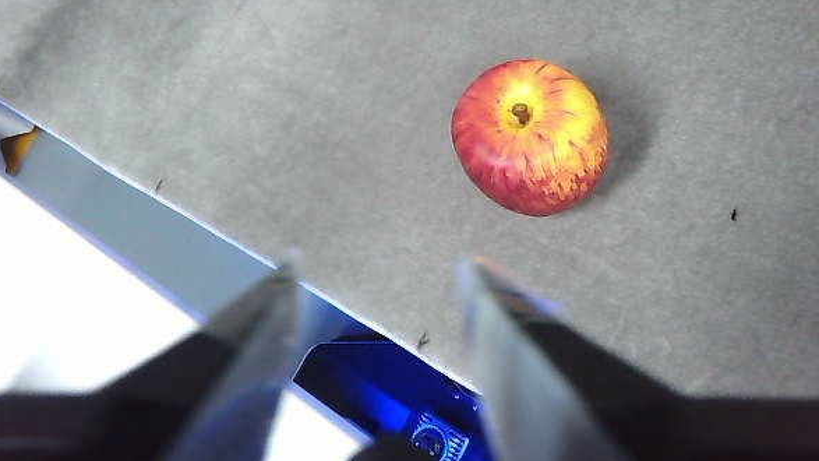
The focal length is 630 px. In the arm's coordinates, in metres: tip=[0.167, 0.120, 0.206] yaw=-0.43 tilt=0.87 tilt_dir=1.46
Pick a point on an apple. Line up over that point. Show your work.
Apple: at (529, 132)
Spot straight below the gripper: (524, 373)
Error right in the image ≈ 0.021 m
Error up in the image ≈ 0.094 m
Image right, in the arm's axes = (cos(yaw), sin(yaw)) = (cos(-0.43), sin(-0.43)) = (0.909, -0.417)
Image up, in the arm's axes = (-sin(yaw), cos(yaw)) = (0.417, 0.909)
Move = error right · image right + error up · image up = 0.021 · (0.909, -0.417) + 0.094 · (0.417, 0.909) = (0.058, 0.077) m
Goal = tip + move = (0.167, 0.120) + (0.058, 0.077) = (0.225, 0.197) m
Length of the move = √(0.058² + 0.077²) = 0.096 m
Lined up before moving (within 0.02 m)? 0.096 ≥ 0.02, so no
